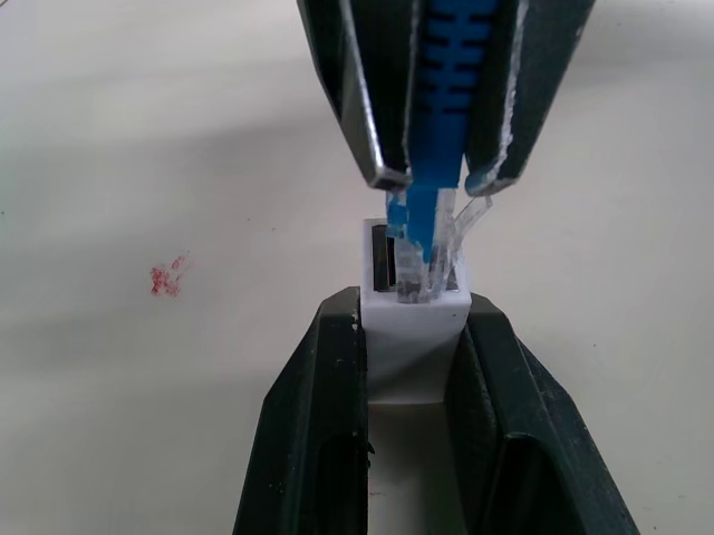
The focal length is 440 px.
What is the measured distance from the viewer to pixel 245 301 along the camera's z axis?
11.3cm

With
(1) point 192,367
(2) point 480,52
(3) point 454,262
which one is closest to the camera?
(2) point 480,52

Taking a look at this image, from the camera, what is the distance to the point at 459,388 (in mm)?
75

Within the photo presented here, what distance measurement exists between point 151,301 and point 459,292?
0.271 ft

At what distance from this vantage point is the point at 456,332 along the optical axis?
0.244ft

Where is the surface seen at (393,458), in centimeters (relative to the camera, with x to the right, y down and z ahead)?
(0.7, 3.7, 8.6)

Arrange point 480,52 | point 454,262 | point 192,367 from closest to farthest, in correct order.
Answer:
point 480,52 → point 454,262 → point 192,367

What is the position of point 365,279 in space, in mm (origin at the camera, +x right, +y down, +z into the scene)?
(1, 2, 74)

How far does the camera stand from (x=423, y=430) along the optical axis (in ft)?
0.29

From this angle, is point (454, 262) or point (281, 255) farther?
point (281, 255)

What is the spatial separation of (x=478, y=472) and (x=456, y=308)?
0.03 meters

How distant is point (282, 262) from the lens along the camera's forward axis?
119 mm

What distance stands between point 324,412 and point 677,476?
75 mm

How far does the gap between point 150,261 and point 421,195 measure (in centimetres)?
9.0

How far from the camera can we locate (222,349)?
106mm

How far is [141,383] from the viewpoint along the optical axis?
0.333 feet

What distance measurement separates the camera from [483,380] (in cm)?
6.5

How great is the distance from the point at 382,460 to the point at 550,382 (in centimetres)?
3.7

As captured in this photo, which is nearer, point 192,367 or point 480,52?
point 480,52

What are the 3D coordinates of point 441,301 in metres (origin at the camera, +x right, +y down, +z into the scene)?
(0.013, 0.005, 0.070)

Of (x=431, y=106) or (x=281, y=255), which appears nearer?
(x=431, y=106)

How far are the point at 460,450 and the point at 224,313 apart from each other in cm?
6.6

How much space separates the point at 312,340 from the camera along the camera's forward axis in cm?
7.1
